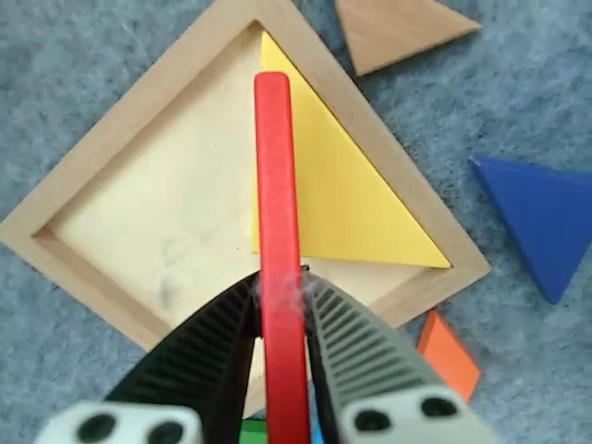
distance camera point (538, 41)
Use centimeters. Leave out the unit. 12
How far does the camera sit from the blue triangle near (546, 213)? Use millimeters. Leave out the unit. 134
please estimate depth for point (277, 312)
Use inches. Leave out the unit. 4
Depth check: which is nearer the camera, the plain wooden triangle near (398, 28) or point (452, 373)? plain wooden triangle near (398, 28)
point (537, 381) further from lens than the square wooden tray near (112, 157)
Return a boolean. true
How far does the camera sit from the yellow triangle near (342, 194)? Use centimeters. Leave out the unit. 13
